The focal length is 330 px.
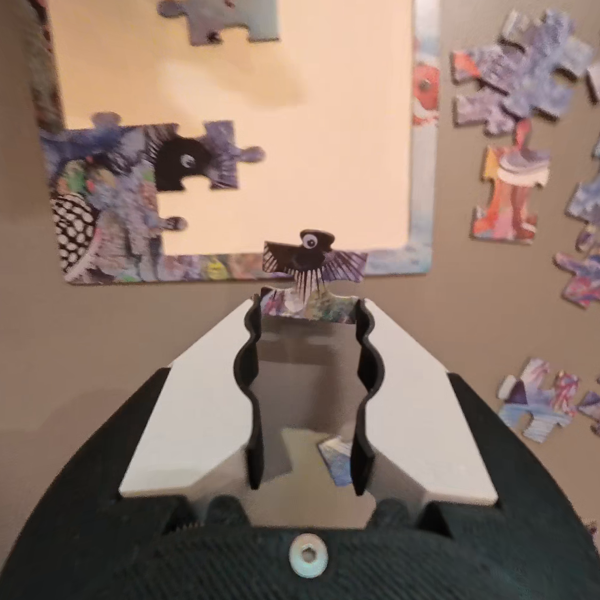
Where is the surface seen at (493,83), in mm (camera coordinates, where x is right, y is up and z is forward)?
(100, 110, 176)

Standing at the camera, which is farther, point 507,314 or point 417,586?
point 507,314

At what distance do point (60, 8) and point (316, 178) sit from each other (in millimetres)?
157

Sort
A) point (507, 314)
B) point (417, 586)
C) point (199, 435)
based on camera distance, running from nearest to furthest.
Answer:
point (417, 586), point (199, 435), point (507, 314)

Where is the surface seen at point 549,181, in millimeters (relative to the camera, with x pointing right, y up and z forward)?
(136, 63, 181)

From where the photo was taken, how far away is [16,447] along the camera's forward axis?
8.47 inches

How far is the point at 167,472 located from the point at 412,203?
174 millimetres

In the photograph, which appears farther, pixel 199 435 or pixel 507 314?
pixel 507 314

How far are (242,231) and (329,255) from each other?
0.217 feet

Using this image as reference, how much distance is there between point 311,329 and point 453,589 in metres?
0.156

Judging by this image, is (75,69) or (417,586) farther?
(75,69)

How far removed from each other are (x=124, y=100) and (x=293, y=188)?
10.2 cm

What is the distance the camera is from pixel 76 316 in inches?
8.03

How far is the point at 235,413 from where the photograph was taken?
0.077m

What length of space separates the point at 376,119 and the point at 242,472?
0.602 feet

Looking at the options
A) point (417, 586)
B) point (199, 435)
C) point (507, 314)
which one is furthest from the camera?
point (507, 314)

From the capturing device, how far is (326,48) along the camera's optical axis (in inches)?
7.15

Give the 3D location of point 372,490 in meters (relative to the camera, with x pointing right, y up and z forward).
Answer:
(0.017, -0.045, 0.072)

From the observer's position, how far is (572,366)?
0.618 ft

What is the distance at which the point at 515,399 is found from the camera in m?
0.191

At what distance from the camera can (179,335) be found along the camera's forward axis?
20.1cm

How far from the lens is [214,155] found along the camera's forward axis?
18.9 centimetres

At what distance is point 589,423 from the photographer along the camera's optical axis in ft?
0.624
